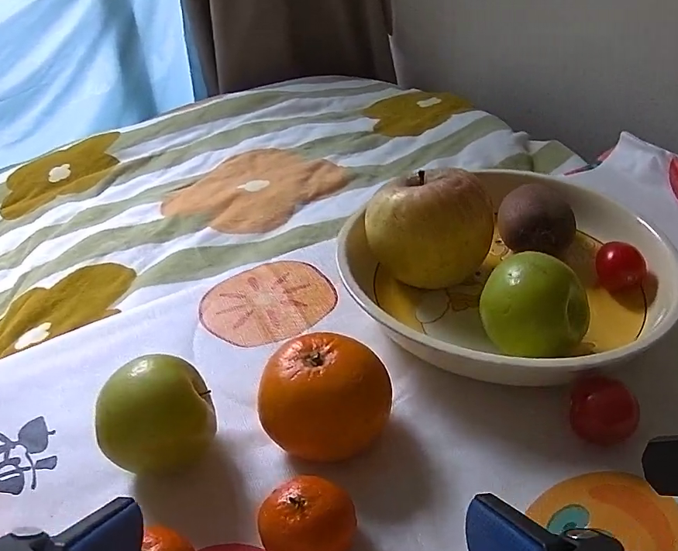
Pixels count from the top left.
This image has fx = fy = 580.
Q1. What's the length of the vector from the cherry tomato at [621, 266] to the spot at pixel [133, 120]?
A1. 147.4 cm

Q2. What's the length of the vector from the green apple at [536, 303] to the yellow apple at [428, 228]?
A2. 7.2 cm

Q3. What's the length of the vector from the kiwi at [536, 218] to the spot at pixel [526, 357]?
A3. 10.8 cm

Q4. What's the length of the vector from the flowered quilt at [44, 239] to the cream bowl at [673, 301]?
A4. 88.2 cm

